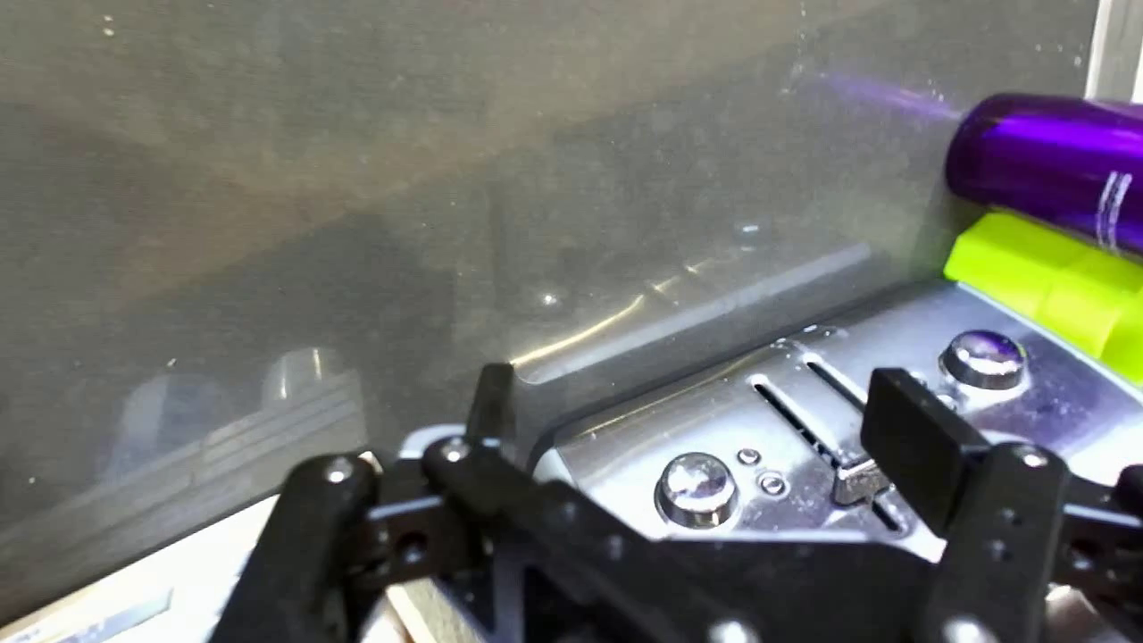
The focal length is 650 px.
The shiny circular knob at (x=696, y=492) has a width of 4 centimeters.
